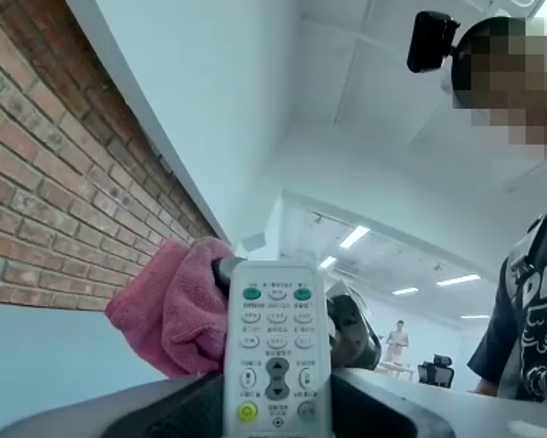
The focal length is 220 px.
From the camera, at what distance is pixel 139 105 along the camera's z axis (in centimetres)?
57.3

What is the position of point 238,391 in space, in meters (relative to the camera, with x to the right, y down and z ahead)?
(-0.017, 0.081, 0.081)

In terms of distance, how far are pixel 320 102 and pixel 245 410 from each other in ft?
8.53

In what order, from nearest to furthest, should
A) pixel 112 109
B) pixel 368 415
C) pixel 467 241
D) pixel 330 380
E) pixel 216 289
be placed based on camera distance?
pixel 368 415 < pixel 330 380 < pixel 216 289 < pixel 112 109 < pixel 467 241

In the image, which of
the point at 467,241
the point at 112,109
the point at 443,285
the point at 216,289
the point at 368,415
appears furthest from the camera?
the point at 443,285

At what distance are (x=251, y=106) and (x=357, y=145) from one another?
142.4 centimetres

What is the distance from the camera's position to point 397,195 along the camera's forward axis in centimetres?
199.6

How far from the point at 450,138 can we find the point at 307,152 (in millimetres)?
1537

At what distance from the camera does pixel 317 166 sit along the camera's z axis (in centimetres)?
212.2

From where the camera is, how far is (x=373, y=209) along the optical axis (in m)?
1.92

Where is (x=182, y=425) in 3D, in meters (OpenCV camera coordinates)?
(-0.034, 0.073, 0.053)

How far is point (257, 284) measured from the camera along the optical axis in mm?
108

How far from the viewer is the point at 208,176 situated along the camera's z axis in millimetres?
1052

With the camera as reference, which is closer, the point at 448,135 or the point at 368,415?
the point at 368,415

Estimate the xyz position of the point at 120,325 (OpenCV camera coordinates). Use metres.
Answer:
(-0.073, 0.047, 0.082)

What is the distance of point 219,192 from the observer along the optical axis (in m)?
1.24

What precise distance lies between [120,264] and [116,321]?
88.3cm

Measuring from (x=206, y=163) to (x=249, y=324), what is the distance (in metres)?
1.00

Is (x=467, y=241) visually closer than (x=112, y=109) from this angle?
No

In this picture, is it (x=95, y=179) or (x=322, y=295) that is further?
(x=95, y=179)

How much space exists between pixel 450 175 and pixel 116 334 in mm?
3144

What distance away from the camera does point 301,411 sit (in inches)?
2.99

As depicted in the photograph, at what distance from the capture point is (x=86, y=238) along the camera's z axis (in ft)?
1.91
